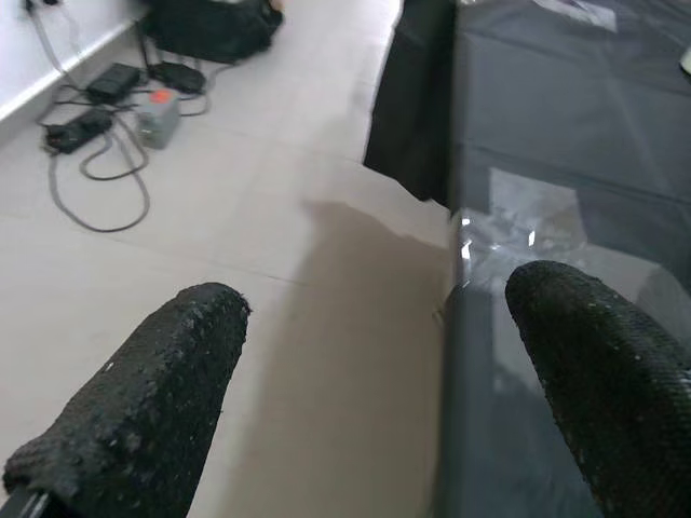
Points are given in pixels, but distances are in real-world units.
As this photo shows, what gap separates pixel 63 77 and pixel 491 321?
5.042 ft

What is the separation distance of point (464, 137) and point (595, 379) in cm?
30.6

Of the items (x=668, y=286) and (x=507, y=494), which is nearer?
(x=507, y=494)

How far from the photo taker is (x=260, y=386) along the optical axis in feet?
2.827

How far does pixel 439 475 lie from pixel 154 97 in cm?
131.5

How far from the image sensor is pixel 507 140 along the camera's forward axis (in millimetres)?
354

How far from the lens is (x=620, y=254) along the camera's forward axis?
0.949ft

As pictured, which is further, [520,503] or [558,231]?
[558,231]

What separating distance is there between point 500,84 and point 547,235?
19.3 centimetres

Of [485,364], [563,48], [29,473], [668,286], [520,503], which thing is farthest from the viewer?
[563,48]

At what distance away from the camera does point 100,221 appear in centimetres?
104.5

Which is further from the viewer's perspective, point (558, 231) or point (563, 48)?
point (563, 48)

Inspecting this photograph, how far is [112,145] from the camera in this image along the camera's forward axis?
4.015 ft

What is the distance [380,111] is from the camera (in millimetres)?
915

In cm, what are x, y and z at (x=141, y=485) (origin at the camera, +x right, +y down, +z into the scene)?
(-2.8, 3.1, 6.0)

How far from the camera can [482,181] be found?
31.4cm

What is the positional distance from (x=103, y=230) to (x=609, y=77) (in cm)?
102.5

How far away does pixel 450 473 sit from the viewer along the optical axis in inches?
7.47

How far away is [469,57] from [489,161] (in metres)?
0.171

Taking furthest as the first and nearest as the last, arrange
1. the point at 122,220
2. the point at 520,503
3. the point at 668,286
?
the point at 122,220 → the point at 668,286 → the point at 520,503

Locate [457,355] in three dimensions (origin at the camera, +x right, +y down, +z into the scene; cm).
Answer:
(5.6, 5.0, 22.3)

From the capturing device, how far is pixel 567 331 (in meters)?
0.079

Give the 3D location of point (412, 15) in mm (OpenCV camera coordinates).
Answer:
(121, -433, 790)
